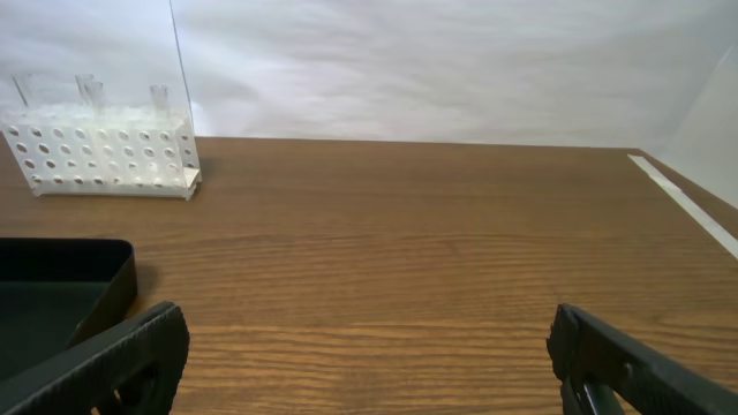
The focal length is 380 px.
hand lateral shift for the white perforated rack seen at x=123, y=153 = 28.7 cm left
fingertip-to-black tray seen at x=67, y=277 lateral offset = 27.1 cm left
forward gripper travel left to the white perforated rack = 29.0 cm
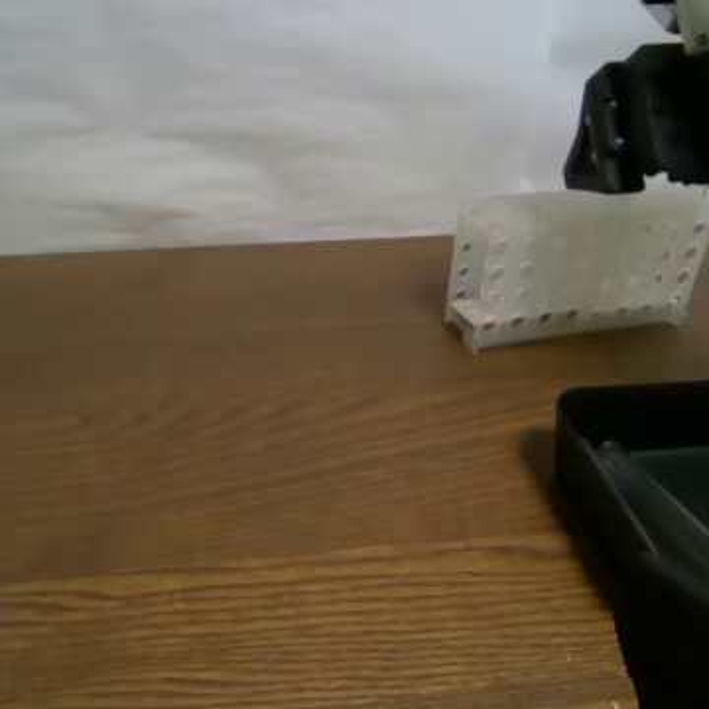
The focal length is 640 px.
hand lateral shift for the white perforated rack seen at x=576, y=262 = 17.9 cm right
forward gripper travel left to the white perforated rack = 35.8 cm
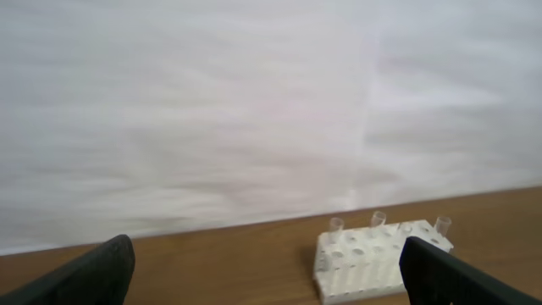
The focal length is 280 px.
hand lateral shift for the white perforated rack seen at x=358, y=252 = 11.9 cm right
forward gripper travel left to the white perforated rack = 20.2 cm
